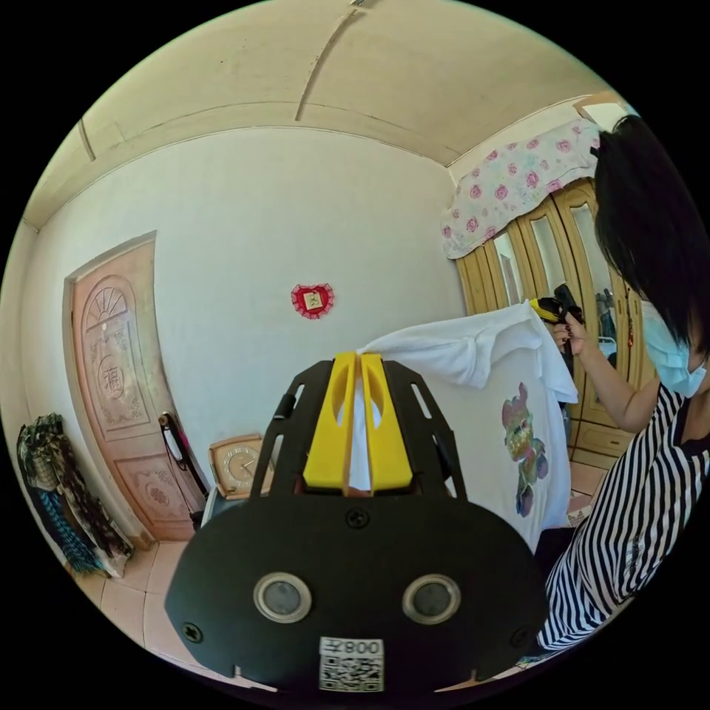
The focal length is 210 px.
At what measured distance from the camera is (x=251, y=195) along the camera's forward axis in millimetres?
1110

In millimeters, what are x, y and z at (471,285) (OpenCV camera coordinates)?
(1086, -732, 1736)

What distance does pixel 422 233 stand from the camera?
65.83 inches

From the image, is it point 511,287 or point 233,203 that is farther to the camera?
point 511,287

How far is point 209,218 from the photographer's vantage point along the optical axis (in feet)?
3.35

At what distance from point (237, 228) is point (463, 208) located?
189.3 cm

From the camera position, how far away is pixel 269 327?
124.3cm

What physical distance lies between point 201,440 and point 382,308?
159.8 cm

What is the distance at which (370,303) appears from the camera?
1.50 m

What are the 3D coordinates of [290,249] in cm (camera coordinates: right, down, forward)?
(-46.0, -76.5, 125.8)

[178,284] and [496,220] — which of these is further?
[496,220]

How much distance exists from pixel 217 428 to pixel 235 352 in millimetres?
514

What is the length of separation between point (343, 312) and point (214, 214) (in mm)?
1213

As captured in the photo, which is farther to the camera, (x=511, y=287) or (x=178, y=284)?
(x=511, y=287)

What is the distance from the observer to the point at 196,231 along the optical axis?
995mm

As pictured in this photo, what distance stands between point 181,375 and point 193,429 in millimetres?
360

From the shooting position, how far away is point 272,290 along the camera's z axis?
123.6 centimetres

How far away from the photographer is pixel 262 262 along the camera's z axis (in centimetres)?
119.8

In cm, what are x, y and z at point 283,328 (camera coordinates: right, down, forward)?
(-47.5, -21.7, 127.6)

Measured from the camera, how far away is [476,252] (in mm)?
1550

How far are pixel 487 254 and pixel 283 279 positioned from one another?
1678 millimetres
